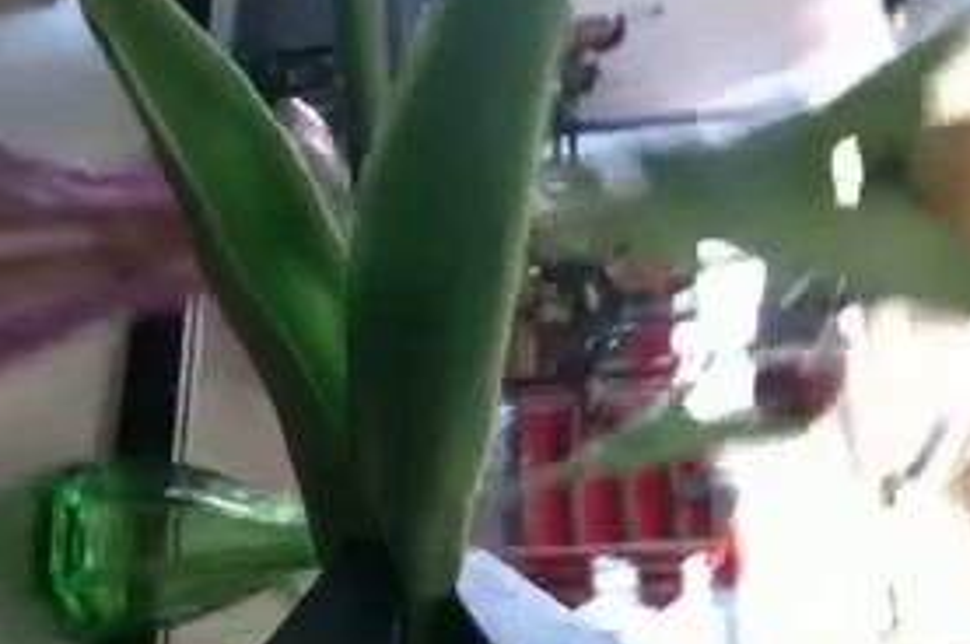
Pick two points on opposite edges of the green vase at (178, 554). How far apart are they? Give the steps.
Physical span ≈ 5.4 cm
Edge pixels: (165, 467), (188, 619)
Span in the image = √((188 − 165)² + (619 − 467)²) = 154 px
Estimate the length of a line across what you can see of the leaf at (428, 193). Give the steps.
Physical span ≈ 1.5 cm
Edge pixels: (363, 182), (525, 211)
Span in the image = √((525 − 363)² + (211 − 182)²) = 165 px
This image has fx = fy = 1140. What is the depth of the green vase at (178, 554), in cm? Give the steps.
Depth = focal length × physical span ÷ span in the image = 1140 × 5.4 ÷ 154 = 40.0 cm
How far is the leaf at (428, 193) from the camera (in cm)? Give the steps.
Depth = focal length × physical span ÷ span in the image = 1140 × 1.5 ÷ 165 = 10.4 cm
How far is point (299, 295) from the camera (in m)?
0.109
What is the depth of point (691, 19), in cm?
518.3
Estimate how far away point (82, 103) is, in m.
0.446
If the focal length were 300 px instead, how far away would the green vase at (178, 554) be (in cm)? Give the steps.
Depth = focal length × physical span ÷ span in the image = 300 × 5.4 ÷ 154 = 10.5 cm
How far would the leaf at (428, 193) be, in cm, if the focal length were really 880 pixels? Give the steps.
Depth = focal length × physical span ÷ span in the image = 880 × 1.5 ÷ 165 = 8.0 cm
